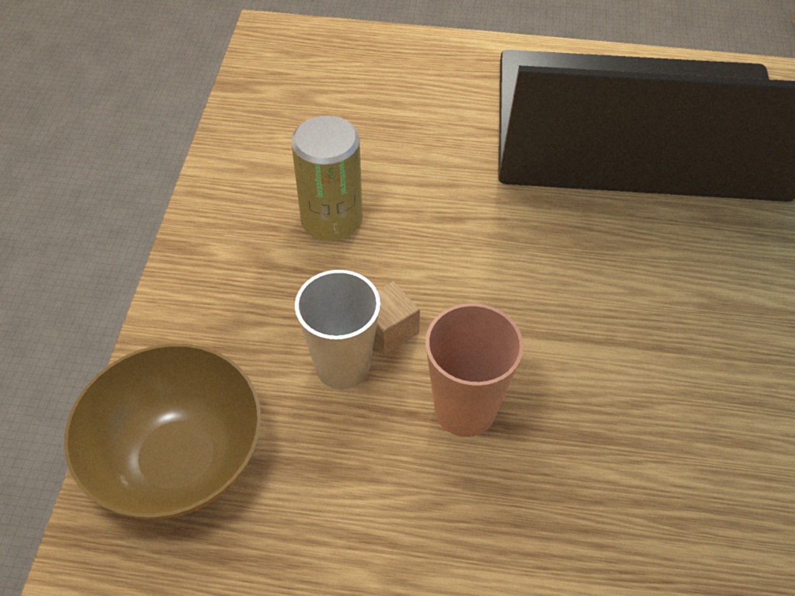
**Question:** I want to know how far the surface at (x=164, y=364) is from the cup at (x=471, y=357).
[A] 27.6 centimeters
[B] 46.1 centimeters
**Answer:** [A]

**Question:** Range to the laptop at (x=646, y=126)?
[A] 49.3 centimeters
[B] 86.5 centimeters
**Answer:** [B]

**Question:** Depth estimate for the surface at (x=626, y=121), please.
[A] 186.6 centimeters
[B] 86.0 centimeters
**Answer:** [B]

**Question:** what depth is the surface at (x=544, y=145) at
[A] 91.1 centimeters
[B] 42.4 centimeters
**Answer:** [A]

**Question:** Looking at this photo, what's the depth of the bowl at (x=162, y=431)?
[A] 20.3 centimeters
[B] 40.6 centimeters
[C] 10.2 centimeters
[D] 80.9 centimeters
**Answer:** [D]

